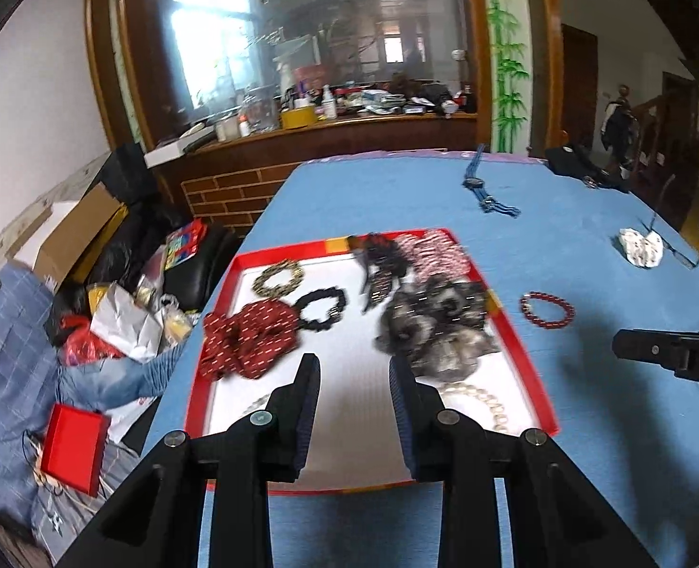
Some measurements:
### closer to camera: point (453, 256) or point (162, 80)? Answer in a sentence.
Out of point (453, 256) and point (162, 80), closest to the camera is point (453, 256).

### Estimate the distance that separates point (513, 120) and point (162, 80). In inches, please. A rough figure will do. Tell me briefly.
From point (513, 120) to point (162, 80) it is 56 in.

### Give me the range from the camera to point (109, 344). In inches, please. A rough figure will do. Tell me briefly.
The range from the camera to point (109, 344) is 23 in.

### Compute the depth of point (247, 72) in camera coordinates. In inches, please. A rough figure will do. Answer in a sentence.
The distance between the camera and point (247, 72) comes out to 33 in.

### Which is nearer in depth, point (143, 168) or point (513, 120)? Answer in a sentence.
Measured from the camera, the closer of point (143, 168) and point (513, 120) is point (513, 120).

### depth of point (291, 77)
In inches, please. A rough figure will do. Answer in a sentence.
Seen from the camera, point (291, 77) lies at a depth of 33 in.

